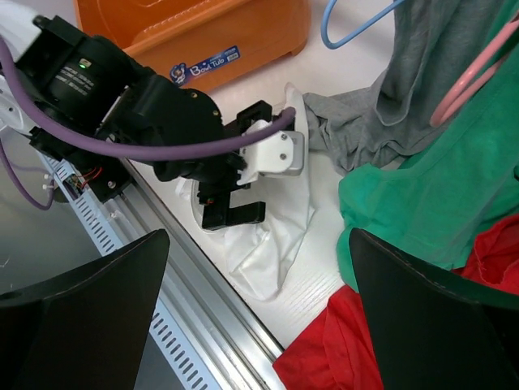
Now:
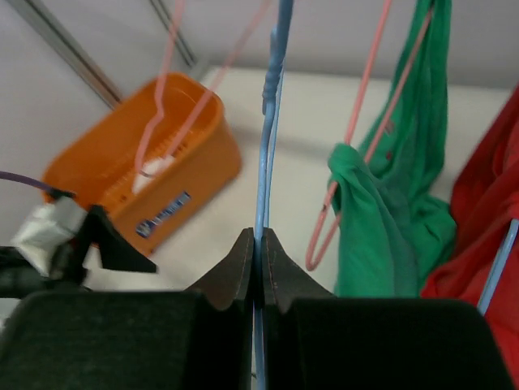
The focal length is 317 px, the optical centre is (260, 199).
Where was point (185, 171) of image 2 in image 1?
[244, 17]
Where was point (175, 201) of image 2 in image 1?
[221, 55]
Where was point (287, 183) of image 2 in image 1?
[352, 78]
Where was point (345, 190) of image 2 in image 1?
moved
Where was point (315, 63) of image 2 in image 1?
out of view
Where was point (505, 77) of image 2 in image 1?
out of view
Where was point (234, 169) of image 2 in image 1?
[298, 42]
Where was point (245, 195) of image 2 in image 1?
[299, 77]
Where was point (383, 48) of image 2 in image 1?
out of view
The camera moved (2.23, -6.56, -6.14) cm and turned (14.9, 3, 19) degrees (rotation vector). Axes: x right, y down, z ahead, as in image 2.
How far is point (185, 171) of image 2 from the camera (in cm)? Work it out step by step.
In image 1: (244, 17)
Lens distortion: small
Without the rotation = (244, 17) rotated by (-14.9, -3, -19) degrees = (190, 128)
Parallax in y = 128 - 171 = -43 px
Pixels from centre = 128 - 199 = -71 px
Depth = (focal length * move down - pixels from centre * move ahead) / parallax = (317 * (-6.56) - (-71) * (-6.14)) / (-43) = (-2079.52 - 435.94) / (-43) = -2515.46 / (-43) = 58.5 cm
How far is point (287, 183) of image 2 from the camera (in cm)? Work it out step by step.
In image 1: (352, 78)
Lens distortion: small
Without the rotation = (352, 78) rotated by (-14.9, -3, -19) degrees = (301, 147)
Parallax in y = 147 - 183 = -36 px
Pixels from centre = 147 - 199 = -52 px
Depth = (focal length * move down - pixels from centre * move ahead) / parallax = (317 * (-6.56) - (-52) * (-6.14)) / (-36) = (-2079.52 - 319.28) / (-36) = -2398.8 / (-36) = 66.6 cm
